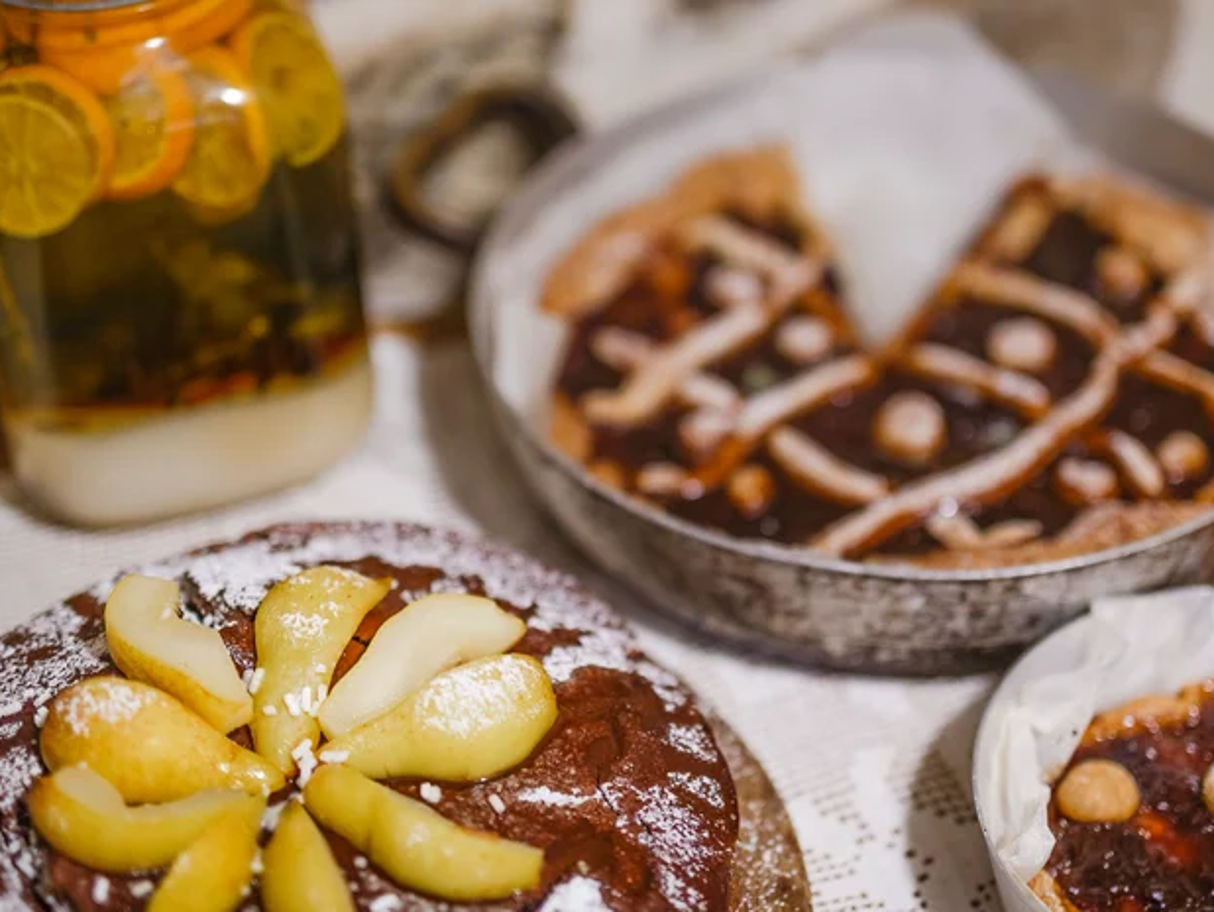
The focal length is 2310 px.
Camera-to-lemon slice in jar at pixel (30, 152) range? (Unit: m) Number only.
0.785

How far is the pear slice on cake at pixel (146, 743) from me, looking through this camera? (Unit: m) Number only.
0.696

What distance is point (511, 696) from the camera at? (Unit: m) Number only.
0.718

